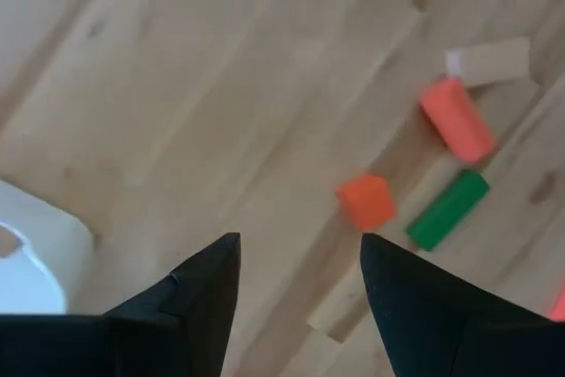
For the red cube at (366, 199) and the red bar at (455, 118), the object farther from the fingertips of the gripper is the red bar.
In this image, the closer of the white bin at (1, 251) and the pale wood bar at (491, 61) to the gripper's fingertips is the white bin.
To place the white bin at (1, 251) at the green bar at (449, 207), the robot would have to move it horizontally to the right in the image.
